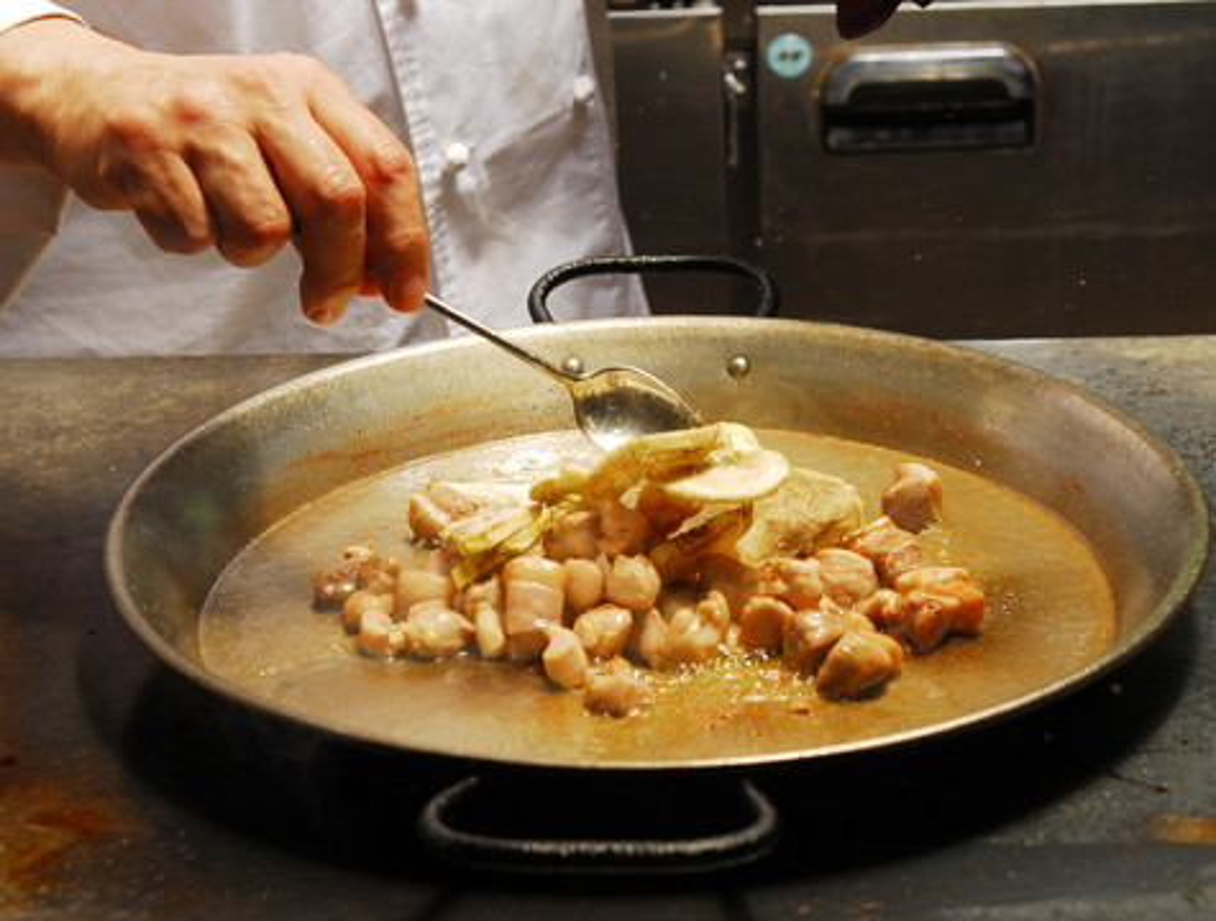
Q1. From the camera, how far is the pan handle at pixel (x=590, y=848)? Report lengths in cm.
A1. 60.4

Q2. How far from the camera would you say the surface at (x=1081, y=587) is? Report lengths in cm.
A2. 79.4

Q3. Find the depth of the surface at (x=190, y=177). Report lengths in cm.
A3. 76.2

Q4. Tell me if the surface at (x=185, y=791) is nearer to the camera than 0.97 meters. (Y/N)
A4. Y

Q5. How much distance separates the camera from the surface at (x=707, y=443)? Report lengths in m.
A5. 0.784

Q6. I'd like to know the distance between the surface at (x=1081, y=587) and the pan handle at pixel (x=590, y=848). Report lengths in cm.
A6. 26.5

